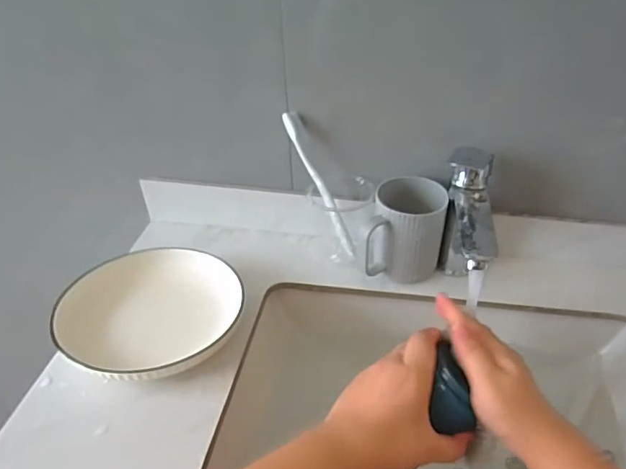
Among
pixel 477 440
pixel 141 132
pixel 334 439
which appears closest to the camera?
pixel 334 439

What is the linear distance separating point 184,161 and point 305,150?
0.684ft

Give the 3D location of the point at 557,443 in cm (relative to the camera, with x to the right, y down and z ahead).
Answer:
(18.7, 15.9, 34.6)

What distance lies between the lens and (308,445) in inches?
14.66

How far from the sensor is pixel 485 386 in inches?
15.23

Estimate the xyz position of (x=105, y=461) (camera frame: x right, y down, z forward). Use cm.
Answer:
(-17.1, 19.4, 44.5)

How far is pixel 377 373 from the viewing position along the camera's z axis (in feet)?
1.382

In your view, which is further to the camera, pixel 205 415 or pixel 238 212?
pixel 238 212

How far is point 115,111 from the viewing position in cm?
71.2

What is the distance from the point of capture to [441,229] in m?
0.575

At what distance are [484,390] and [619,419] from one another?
0.249 metres

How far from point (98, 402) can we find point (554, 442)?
15.55 inches

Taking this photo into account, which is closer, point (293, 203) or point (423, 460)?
point (423, 460)

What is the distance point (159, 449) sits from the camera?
0.452m

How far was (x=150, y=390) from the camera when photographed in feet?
1.601

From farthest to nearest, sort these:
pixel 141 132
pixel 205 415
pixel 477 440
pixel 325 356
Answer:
1. pixel 141 132
2. pixel 325 356
3. pixel 205 415
4. pixel 477 440

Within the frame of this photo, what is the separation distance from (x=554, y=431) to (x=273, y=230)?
0.436 m

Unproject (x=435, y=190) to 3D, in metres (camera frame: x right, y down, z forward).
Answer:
(0.147, -0.051, 0.591)

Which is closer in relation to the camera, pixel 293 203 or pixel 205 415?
pixel 205 415

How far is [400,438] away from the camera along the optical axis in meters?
0.387

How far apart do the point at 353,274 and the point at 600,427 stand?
340mm

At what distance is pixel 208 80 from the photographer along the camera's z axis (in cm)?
67.2

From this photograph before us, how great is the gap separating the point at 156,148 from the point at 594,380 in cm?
63.4
